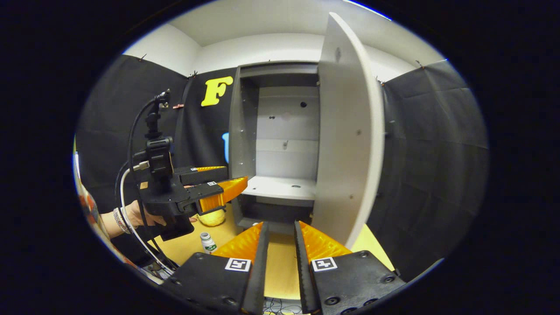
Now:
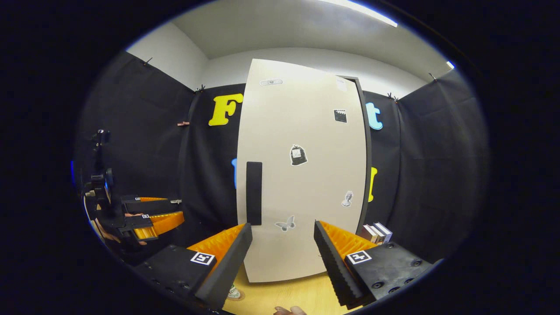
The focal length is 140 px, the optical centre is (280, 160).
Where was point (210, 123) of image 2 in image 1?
[202, 104]
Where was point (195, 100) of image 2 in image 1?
[188, 85]
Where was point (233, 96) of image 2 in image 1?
[224, 79]
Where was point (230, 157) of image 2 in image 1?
[221, 132]
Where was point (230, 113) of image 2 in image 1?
[220, 94]
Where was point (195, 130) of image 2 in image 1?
[189, 111]
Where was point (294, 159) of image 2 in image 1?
moved
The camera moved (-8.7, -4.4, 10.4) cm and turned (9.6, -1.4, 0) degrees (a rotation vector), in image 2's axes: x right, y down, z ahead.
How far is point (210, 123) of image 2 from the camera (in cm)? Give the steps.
In image 1: (202, 104)
Lens distortion: too large to triangulate
Depth: about 91.3 cm
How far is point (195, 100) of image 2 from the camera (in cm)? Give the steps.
In image 1: (188, 85)
Lens distortion: too large to triangulate
Depth: about 93.2 cm
